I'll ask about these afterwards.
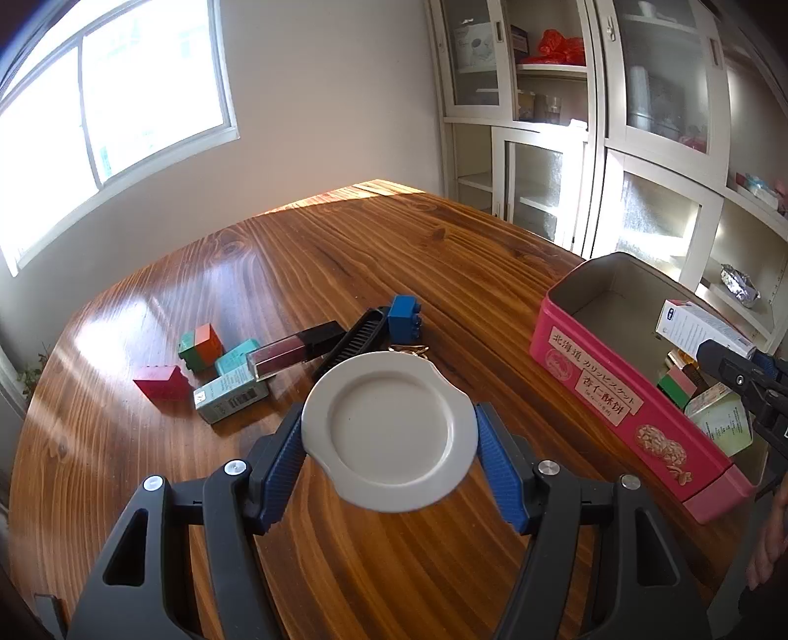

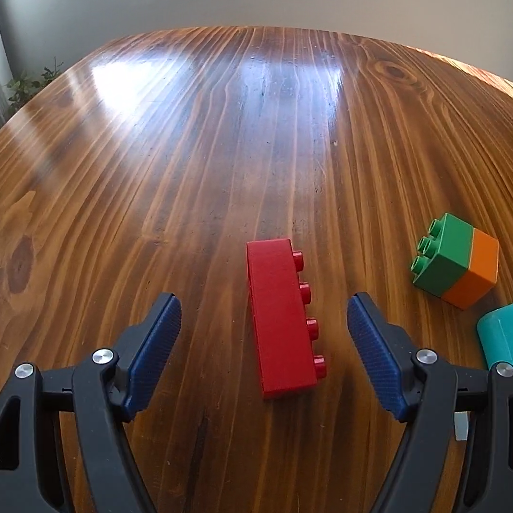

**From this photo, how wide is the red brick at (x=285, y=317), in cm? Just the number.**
2.1

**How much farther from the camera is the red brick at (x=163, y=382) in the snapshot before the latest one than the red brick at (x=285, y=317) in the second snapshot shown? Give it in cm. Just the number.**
11.4

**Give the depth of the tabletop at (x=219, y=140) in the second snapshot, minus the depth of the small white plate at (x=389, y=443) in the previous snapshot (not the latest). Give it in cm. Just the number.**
11.9

